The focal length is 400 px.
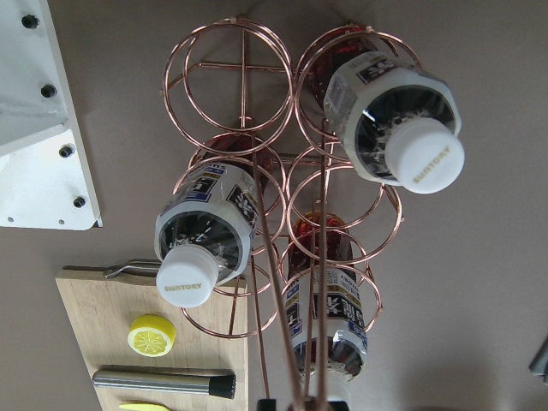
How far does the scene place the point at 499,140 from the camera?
39.4 cm

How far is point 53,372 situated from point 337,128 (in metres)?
0.631

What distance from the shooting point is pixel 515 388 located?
59.3cm

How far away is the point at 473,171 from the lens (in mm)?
413

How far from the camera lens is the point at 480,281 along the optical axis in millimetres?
489

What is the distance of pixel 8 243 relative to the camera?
0.502 meters

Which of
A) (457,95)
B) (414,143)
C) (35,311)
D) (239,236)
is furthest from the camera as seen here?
(35,311)

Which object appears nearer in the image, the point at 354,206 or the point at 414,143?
the point at 414,143

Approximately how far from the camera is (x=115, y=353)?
0.585m

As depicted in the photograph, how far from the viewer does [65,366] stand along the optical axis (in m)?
0.630

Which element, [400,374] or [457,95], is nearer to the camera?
[457,95]

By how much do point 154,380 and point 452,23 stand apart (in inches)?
22.96

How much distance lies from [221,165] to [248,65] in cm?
10.6

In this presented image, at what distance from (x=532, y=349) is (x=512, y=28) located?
1.428 ft

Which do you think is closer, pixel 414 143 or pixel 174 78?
pixel 414 143

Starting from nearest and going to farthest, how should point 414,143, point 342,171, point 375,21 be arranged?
point 414,143 < point 375,21 < point 342,171

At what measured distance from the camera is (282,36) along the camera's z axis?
13.95 inches

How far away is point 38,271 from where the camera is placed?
20.63 inches

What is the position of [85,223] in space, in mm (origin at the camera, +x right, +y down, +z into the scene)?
(-218, 18, 459)

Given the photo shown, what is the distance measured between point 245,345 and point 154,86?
0.366m

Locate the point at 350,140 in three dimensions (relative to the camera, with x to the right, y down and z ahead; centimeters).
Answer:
(4.7, -4.1, 24.6)

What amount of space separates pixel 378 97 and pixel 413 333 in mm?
413

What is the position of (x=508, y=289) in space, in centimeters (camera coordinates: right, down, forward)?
(29.0, 10.2, 49.4)
